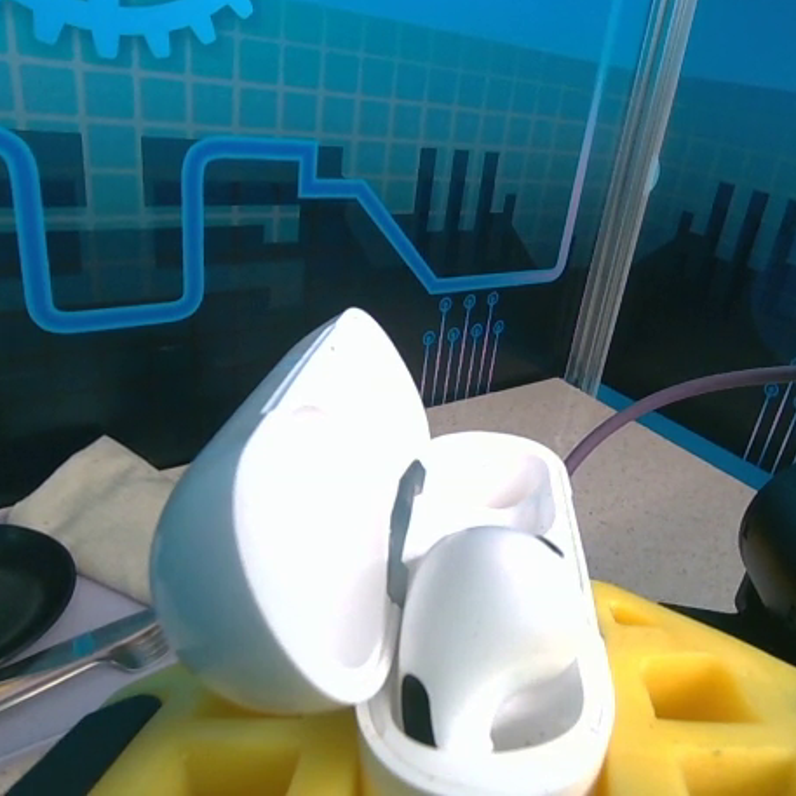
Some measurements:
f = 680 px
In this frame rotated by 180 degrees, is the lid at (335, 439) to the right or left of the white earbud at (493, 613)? Right
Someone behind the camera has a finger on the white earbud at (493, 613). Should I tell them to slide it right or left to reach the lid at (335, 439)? Left
